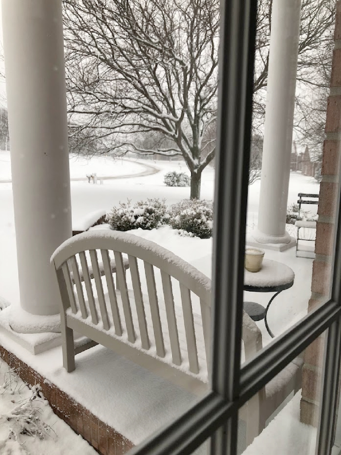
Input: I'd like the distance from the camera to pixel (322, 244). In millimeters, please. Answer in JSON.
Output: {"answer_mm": 2516}
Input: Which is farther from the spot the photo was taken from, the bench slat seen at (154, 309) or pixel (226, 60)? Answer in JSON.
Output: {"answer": "bench slat seen at (154, 309)"}
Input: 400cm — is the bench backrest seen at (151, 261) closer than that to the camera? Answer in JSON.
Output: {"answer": true}
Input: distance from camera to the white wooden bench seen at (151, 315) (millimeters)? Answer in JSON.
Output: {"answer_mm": 2418}
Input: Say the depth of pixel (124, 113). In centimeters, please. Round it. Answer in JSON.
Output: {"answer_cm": 233}
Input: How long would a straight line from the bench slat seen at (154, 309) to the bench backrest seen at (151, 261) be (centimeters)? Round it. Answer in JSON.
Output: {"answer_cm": 25}
